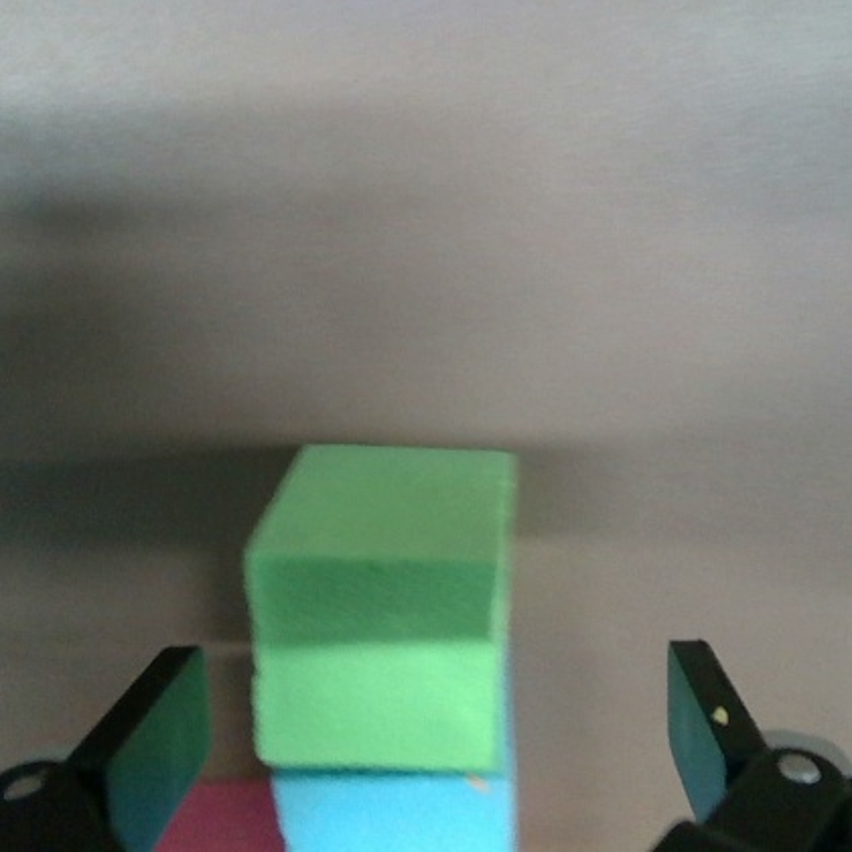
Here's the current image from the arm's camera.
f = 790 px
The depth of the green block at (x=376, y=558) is 17 cm.
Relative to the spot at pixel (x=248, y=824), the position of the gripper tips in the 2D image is higher.
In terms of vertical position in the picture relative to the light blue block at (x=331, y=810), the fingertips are further up.
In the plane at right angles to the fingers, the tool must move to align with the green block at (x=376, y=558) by 1 cm to the left and 2 cm up.
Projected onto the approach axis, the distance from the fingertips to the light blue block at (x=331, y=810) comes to 2 cm.
